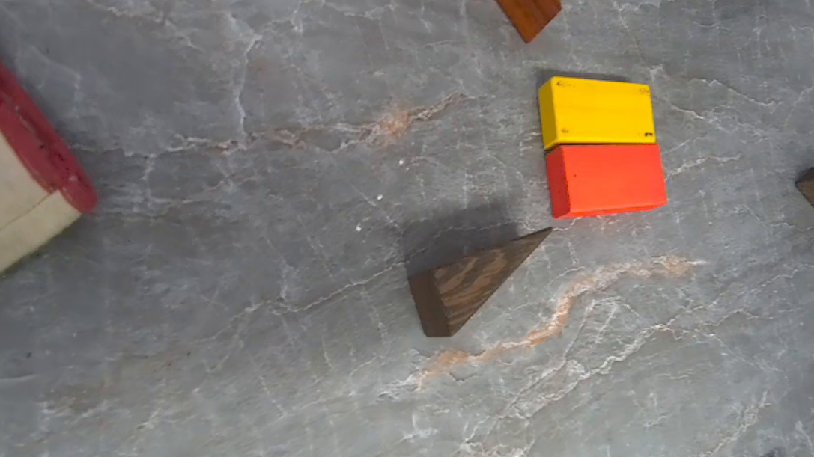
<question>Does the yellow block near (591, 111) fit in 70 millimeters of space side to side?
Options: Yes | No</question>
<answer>Yes</answer>
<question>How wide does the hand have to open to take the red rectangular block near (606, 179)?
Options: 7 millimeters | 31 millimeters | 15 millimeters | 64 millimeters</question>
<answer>31 millimeters</answer>
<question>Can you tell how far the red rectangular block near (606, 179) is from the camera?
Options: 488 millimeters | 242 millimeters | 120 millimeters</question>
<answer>242 millimeters</answer>
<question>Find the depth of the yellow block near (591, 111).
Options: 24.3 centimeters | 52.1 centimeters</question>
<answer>24.3 centimeters</answer>
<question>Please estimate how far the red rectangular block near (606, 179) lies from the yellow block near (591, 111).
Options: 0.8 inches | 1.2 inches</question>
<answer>1.2 inches</answer>
